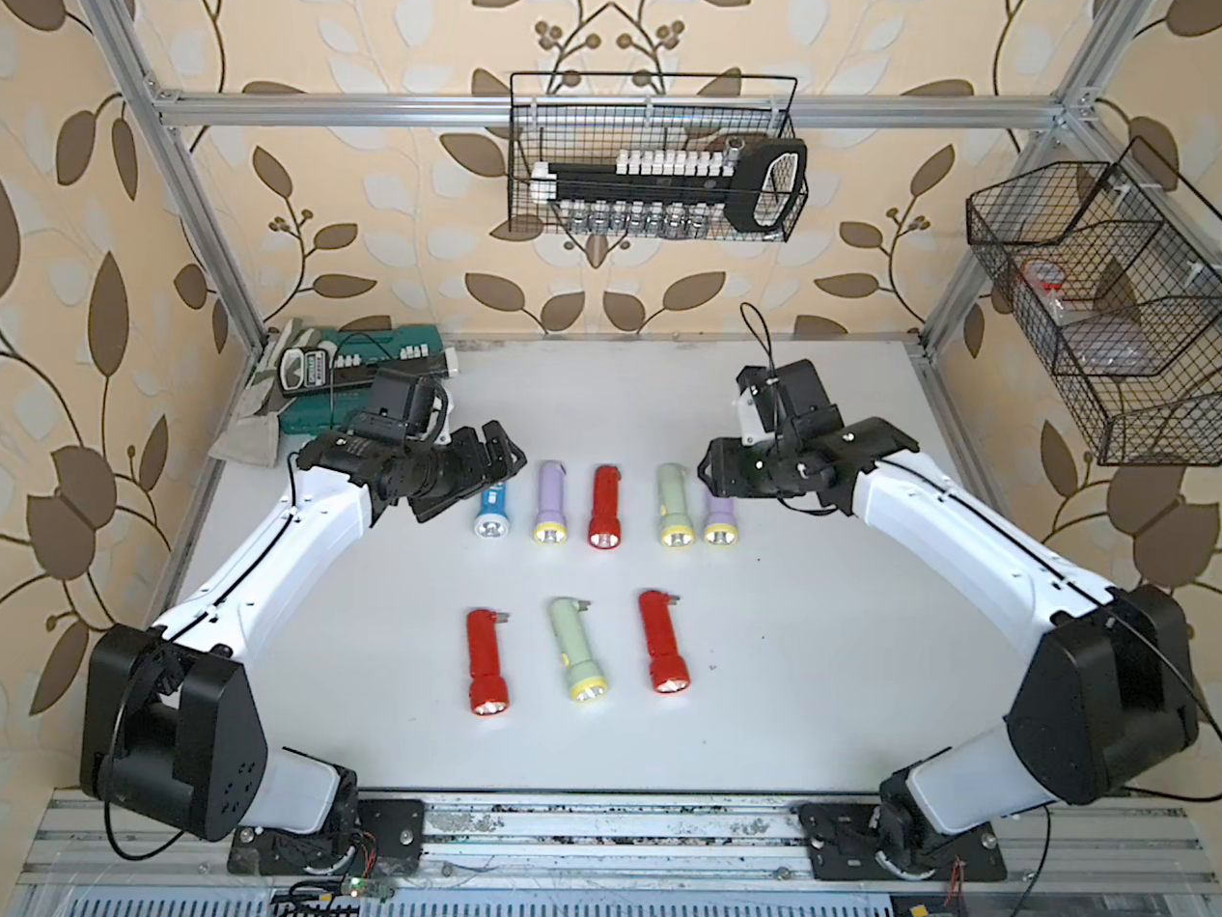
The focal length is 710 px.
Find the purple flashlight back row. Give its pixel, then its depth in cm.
(549, 529), 96.9 cm
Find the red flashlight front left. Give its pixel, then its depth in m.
(489, 694), 0.834 m
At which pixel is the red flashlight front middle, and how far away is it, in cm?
(670, 671), 85.0 cm
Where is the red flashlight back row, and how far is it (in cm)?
(604, 532), 96.3 cm
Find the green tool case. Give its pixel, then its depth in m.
(310, 413), 1.066 m
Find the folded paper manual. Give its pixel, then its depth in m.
(254, 428), 1.120 m
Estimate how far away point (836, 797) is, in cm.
78.7
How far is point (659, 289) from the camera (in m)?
1.19
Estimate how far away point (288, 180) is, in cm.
103.6
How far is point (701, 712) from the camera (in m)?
0.86
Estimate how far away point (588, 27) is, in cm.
86.5
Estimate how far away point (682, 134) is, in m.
0.96
